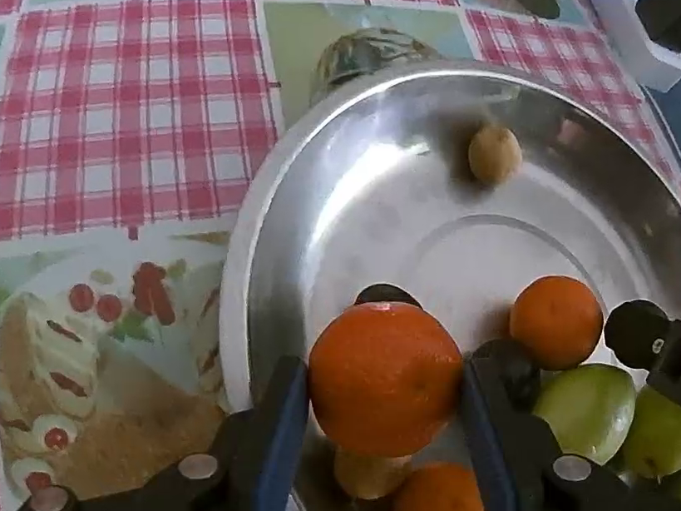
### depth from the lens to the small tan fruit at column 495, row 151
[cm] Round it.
22

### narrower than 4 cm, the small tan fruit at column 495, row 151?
Yes

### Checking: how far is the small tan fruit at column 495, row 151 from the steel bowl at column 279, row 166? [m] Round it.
0.10

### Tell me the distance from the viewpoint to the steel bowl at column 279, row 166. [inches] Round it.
6

